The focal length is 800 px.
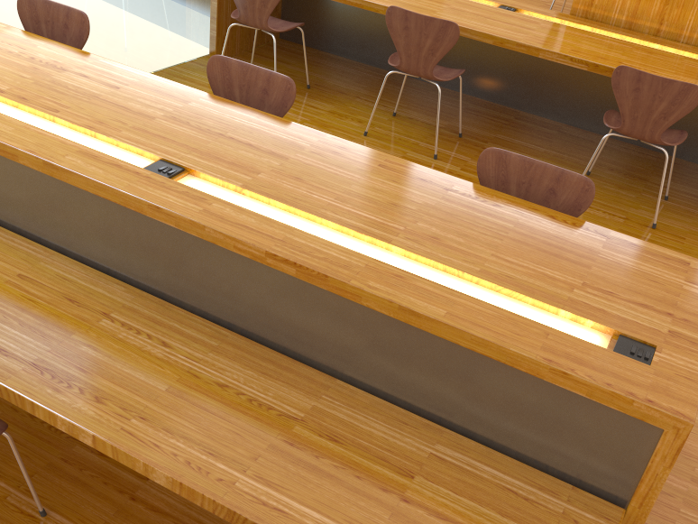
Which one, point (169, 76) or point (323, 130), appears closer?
point (323, 130)

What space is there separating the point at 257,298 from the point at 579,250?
927 mm

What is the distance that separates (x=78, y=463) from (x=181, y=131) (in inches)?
44.5

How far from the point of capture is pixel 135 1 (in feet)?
14.2

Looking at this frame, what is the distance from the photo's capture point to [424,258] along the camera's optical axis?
7.09 feet

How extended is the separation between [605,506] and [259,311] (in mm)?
1024

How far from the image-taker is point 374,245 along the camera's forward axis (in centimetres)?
222

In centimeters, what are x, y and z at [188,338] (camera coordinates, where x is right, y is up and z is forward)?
(-45, -21, 224)

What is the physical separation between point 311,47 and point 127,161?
3.15 metres

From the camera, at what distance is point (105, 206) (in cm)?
233

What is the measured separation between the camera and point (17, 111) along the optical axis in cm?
265

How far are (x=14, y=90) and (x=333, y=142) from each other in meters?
1.10

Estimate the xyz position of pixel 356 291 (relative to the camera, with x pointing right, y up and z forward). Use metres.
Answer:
(0.02, -0.08, 2.01)

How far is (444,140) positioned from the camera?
435cm

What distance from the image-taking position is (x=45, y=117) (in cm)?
263

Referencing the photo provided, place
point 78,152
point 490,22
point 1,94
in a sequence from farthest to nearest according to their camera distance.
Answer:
point 490,22, point 1,94, point 78,152

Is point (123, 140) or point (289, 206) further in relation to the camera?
point (123, 140)

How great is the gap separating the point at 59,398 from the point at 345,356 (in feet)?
2.40

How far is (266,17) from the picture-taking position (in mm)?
4278

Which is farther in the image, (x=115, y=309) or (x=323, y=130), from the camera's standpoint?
(x=323, y=130)

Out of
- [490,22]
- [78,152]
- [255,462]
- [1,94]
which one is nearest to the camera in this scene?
[255,462]

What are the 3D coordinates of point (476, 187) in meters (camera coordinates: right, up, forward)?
(0.41, 0.24, 2.55)

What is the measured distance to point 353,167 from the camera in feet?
8.41
